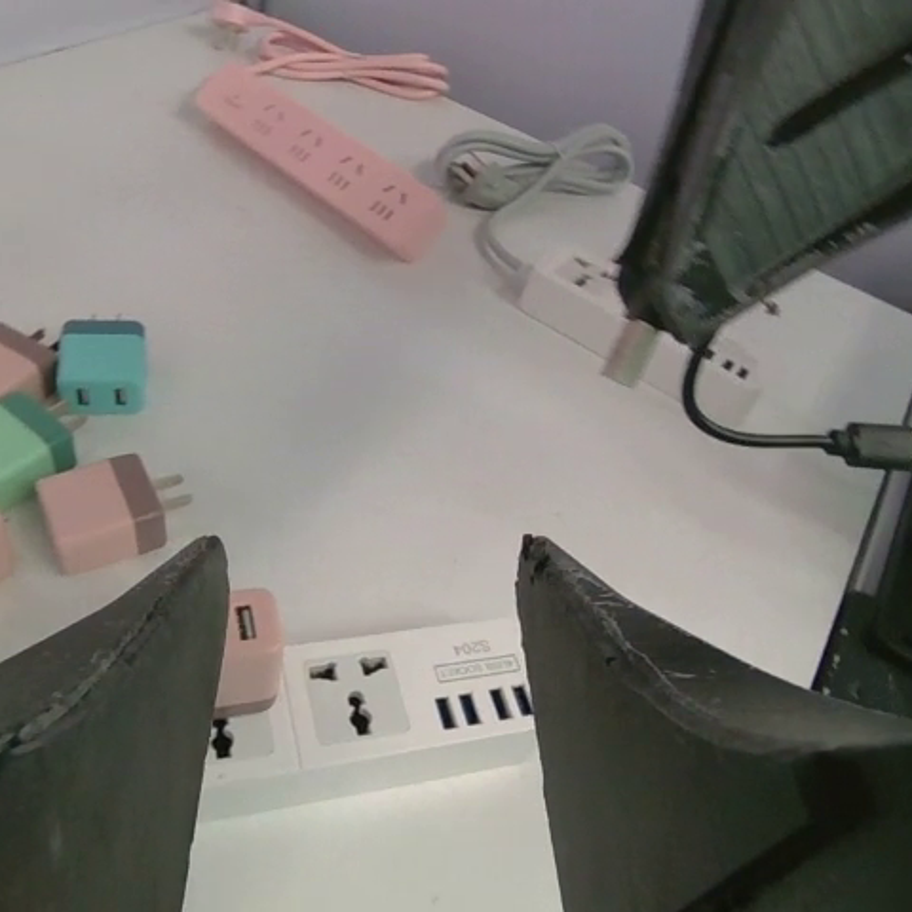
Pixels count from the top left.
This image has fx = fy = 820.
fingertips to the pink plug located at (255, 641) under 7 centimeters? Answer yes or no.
no
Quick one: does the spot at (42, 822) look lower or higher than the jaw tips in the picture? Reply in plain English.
The spot at (42, 822) is lower in the picture.
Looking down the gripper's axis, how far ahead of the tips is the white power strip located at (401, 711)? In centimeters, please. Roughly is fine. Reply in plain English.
4 centimeters from the fingertips.
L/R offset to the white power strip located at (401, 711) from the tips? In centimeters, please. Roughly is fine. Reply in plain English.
I'd say 1 centimeter right.
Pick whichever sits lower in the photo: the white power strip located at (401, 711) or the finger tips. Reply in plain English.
In the photo, the white power strip located at (401, 711) appears lower than the finger tips.
